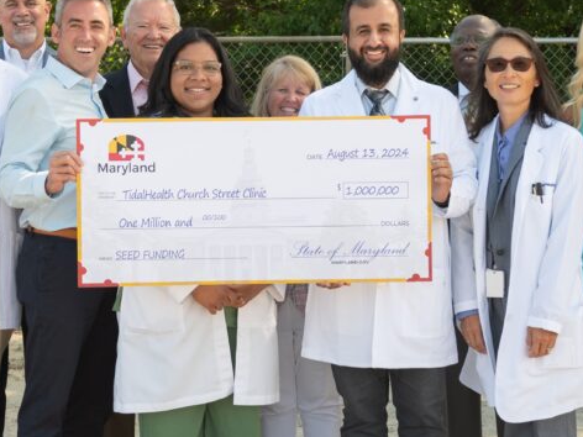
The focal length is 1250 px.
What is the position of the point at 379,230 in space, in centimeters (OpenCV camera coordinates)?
(33, 4, 466)

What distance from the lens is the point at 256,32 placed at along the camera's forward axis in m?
15.3

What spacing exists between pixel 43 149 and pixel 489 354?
189cm

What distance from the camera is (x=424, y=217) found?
4.68m

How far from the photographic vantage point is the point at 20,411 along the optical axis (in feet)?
16.1

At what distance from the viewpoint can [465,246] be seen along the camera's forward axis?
493cm

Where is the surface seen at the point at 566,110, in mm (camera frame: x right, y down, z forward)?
(1064, -418, 4881)

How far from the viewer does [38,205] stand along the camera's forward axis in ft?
15.4

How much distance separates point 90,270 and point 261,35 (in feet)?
35.3

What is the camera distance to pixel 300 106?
18.0 feet

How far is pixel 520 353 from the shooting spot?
4.69 metres

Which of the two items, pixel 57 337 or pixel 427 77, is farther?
pixel 427 77

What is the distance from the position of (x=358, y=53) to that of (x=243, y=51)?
22.4 feet

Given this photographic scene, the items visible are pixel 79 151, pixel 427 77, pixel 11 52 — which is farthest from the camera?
pixel 427 77

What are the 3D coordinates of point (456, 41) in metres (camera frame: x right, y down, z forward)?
(0.79, -0.84, 6.00)

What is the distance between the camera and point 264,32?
49.1ft

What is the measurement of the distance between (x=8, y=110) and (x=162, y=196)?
75 centimetres

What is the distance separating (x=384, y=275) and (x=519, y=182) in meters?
0.62

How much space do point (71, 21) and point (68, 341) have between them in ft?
4.23

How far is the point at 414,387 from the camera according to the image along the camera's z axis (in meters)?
4.80

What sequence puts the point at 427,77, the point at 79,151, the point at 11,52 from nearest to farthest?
the point at 79,151 → the point at 11,52 → the point at 427,77

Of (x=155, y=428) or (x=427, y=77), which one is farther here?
(x=427, y=77)
